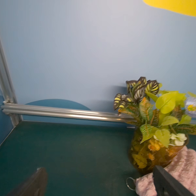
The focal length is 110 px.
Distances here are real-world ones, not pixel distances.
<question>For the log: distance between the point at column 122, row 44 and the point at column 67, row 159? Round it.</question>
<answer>approx. 45cm</answer>
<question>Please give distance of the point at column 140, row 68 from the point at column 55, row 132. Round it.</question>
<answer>approx. 46cm</answer>
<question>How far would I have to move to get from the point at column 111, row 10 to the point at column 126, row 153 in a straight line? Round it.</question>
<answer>approx. 50cm</answer>
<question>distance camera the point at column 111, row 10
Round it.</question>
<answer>approx. 38cm</answer>
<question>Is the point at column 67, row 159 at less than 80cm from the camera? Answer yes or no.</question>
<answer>yes</answer>
